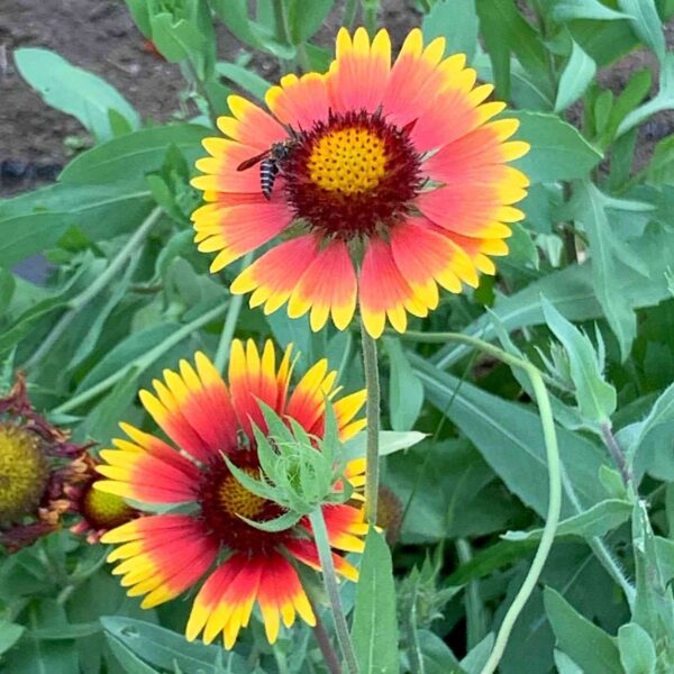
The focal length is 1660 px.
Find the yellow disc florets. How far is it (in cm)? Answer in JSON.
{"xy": [348, 161], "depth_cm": 30.1}
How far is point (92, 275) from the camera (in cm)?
43.9
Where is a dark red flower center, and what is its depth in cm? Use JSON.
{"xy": [352, 174], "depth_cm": 29.9}
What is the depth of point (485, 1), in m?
0.400
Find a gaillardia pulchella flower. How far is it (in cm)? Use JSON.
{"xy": [364, 183], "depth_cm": 29.6}
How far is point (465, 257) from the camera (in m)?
0.277
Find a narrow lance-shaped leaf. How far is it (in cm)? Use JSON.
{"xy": [375, 610], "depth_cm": 26.5}
